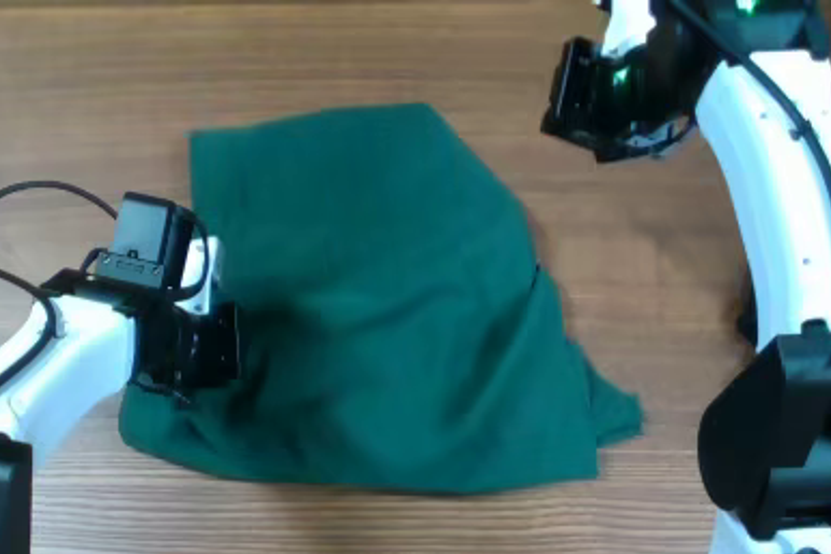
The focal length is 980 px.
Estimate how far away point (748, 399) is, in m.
0.513
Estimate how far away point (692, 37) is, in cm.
58.0
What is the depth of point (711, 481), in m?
0.566
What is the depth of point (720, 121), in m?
0.570
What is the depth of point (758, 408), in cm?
50.2
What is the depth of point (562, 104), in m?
0.734
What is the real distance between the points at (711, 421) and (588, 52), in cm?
32.4
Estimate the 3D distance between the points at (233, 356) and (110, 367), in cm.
20.0
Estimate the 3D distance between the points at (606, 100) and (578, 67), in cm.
3.8
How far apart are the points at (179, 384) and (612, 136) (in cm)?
39.6
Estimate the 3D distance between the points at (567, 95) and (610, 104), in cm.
3.4
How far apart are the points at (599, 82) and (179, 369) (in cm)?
38.8
